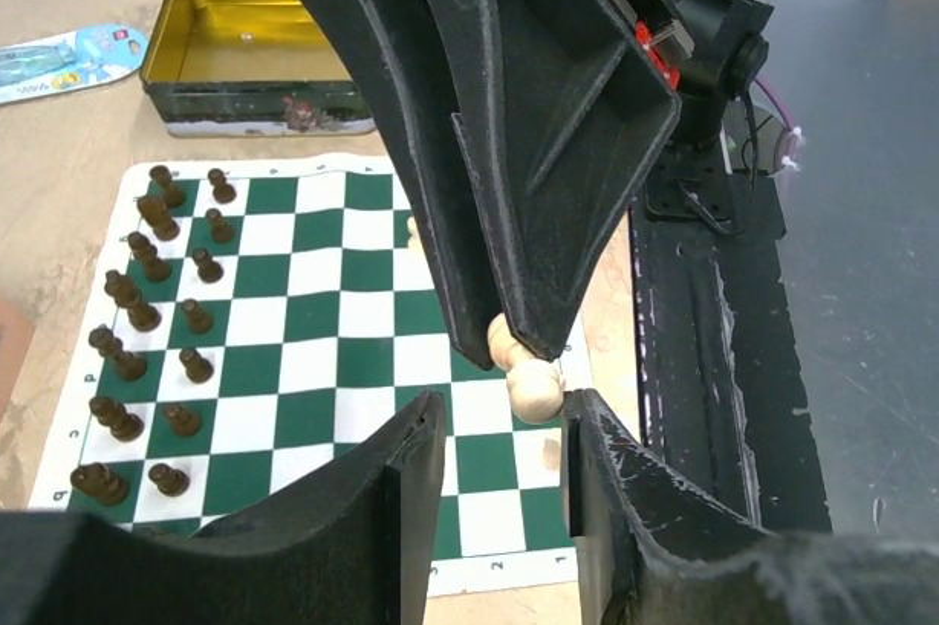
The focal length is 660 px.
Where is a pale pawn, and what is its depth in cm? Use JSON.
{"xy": [534, 381], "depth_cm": 13.6}
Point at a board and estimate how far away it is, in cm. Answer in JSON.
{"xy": [328, 346], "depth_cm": 43.9}
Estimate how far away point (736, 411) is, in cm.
43.5
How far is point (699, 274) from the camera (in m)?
0.494
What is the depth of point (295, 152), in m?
0.529
